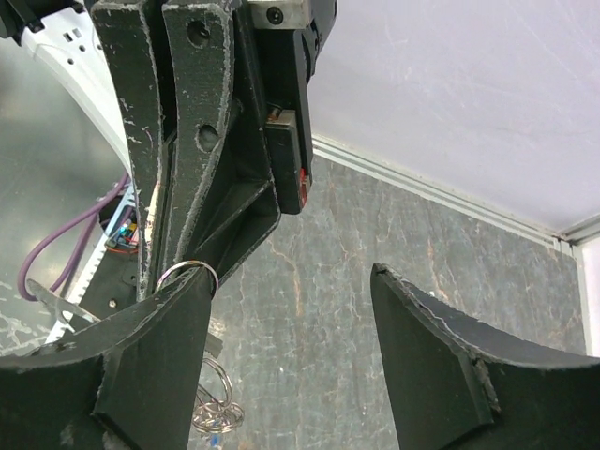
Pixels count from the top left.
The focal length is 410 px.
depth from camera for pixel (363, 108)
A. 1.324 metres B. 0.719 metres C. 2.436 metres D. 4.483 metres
B
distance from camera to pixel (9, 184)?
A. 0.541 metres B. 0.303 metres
A
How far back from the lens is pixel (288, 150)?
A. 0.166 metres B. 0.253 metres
A
